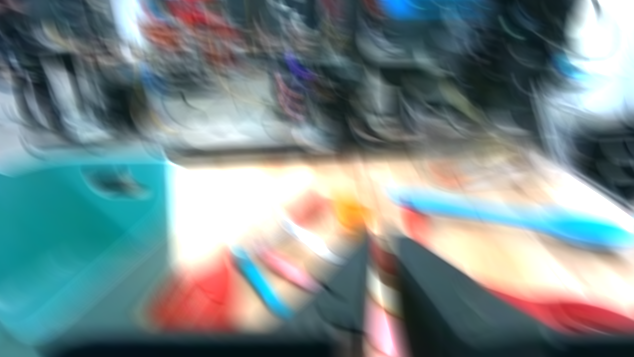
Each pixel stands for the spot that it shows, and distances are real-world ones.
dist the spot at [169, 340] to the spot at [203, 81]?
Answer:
Around 5.157 m.
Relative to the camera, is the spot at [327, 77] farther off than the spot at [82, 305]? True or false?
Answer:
True.
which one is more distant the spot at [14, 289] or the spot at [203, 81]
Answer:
The spot at [203, 81].
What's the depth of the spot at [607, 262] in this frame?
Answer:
Around 0.409 m.
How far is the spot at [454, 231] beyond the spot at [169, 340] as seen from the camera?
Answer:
Around 0.456 m.
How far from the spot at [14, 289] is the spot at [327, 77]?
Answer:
Around 0.534 m.
